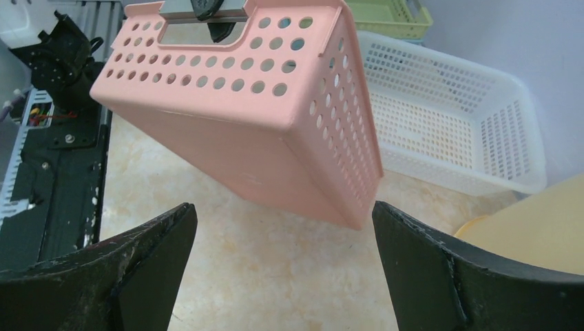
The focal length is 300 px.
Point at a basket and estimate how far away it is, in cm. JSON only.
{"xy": [248, 106], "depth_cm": 16.9}
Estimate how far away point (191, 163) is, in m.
0.337
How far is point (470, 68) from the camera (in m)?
0.555
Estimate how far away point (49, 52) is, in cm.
40.2
